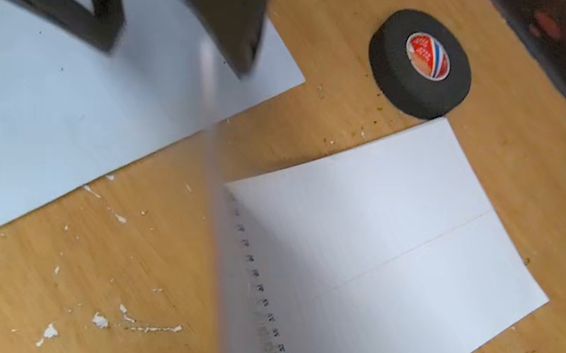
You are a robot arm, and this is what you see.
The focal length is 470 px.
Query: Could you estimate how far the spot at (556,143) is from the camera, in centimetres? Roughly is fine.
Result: The camera is 49 cm from the spot at (556,143).
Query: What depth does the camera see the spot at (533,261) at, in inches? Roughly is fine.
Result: That's 16 in.
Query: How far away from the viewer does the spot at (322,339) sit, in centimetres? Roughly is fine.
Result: Roughly 28 cm from the viewpoint.
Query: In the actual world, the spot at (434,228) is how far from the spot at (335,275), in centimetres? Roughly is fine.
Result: About 10 cm apart.
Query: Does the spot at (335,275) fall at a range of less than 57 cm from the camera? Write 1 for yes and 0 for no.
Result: 1
